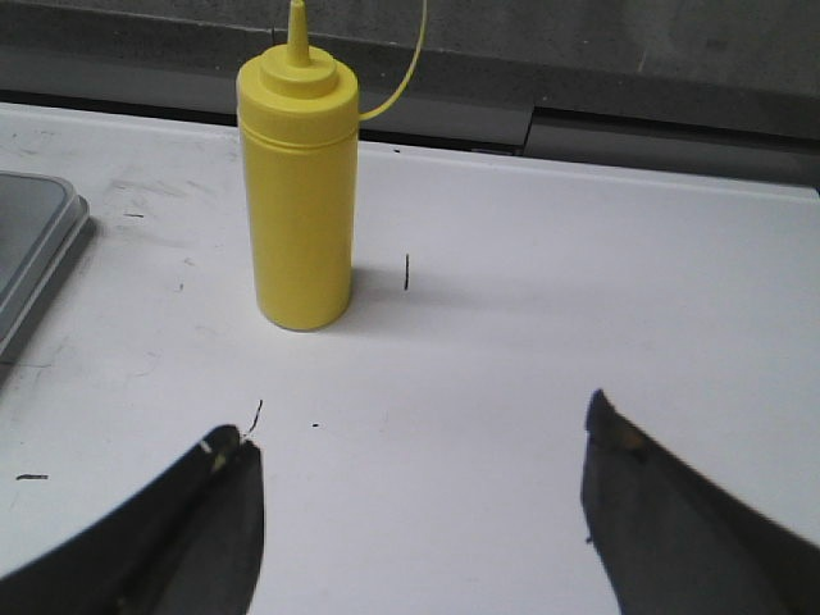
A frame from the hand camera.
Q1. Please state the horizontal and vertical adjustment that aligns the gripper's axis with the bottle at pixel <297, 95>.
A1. Shift 5.7 centimetres to the left and 5.3 centimetres up.

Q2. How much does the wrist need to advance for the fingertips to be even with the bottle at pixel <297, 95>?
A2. 22.1 centimetres along the approach axis.

